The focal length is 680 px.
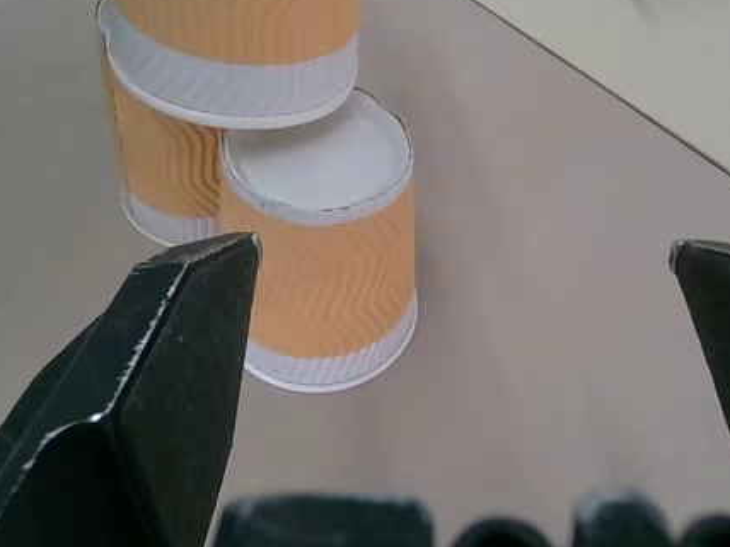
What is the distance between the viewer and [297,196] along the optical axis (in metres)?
0.182

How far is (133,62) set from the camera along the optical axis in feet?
0.608

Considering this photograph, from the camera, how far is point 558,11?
37.5cm

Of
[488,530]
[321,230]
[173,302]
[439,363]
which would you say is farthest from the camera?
[439,363]

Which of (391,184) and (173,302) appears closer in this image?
(173,302)

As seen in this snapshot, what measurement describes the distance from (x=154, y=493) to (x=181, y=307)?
0.72 inches

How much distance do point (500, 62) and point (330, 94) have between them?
7.37 inches

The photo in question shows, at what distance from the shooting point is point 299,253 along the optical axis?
0.192 m

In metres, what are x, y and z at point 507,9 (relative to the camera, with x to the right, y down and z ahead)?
(0.082, -0.152, 0.372)

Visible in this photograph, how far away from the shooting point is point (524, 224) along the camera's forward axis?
278 millimetres

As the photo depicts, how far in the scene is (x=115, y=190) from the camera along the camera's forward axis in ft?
0.906

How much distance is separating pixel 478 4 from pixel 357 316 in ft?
0.799

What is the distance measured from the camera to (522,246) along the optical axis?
10.67 inches

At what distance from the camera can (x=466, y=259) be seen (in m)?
0.265

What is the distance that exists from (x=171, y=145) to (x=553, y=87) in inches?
7.89

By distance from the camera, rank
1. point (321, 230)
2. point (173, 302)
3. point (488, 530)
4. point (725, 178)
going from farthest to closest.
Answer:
point (725, 178), point (321, 230), point (173, 302), point (488, 530)

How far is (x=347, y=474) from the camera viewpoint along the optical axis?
0.215m

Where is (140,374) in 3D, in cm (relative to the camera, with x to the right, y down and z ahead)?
(-2.0, 0.9, 6.4)

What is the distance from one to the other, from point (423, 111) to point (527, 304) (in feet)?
0.372

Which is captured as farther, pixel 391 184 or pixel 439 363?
pixel 439 363

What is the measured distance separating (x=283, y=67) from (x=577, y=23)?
0.257m

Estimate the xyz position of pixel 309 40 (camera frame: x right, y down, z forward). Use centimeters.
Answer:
(-1.5, -6.2, 17.5)
